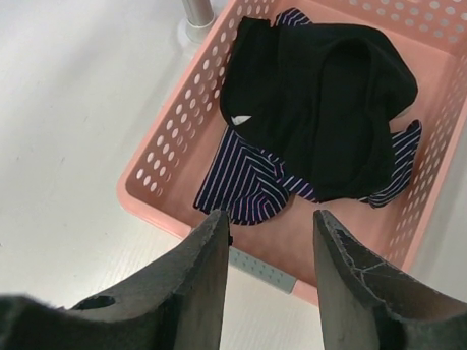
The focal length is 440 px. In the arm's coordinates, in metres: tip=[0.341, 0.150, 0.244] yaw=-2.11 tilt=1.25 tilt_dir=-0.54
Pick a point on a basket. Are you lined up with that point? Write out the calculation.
Basket: at (440, 26)
Where the gripper would land if lowered straight down: (274, 275)
Offset right in the image ≈ 0.157 m
Offset up in the image ≈ 0.234 m
Image right, in the arm's axes = (cos(yaw), sin(yaw)) = (cos(-2.11), sin(-2.11)) = (-0.513, -0.858)
Image up, in the arm's axes = (-sin(yaw), cos(yaw)) = (0.858, -0.513)
Move = offset right × image right + offset up × image up = 0.157 × (-0.513, -0.858) + 0.234 × (0.858, -0.513) = (0.120, -0.255) m
Target = tip + move = (0.341, 0.150) + (0.120, -0.255) = (0.461, -0.105) m
Distance to move = √(0.120² + (-0.255)²) = 0.282 m
Lined up (within 0.02 m)? 0.282 ≥ 0.02, so no
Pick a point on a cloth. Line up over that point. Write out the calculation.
Cloth: at (319, 82)
Where the gripper would land if lowered straight down: (274, 275)
Offset right in the image ≈ 0.032 m
Offset up in the image ≈ 0.122 m
Image right, in the arm's axes = (cos(yaw), sin(yaw)) = (cos(-2.11), sin(-2.11)) = (-0.513, -0.858)
Image up, in the arm's axes = (-sin(yaw), cos(yaw)) = (0.858, -0.513)
Move = offset right × image right + offset up × image up = 0.032 × (-0.513, -0.858) + 0.122 × (0.858, -0.513) = (0.088, -0.090) m
Target = tip + move = (0.341, 0.150) + (0.088, -0.090) = (0.429, 0.060) m
Distance to move = √(0.088² + (-0.090)²) = 0.126 m
Lined up already (within 0.02 m)? 0.126 ≥ 0.02, so no
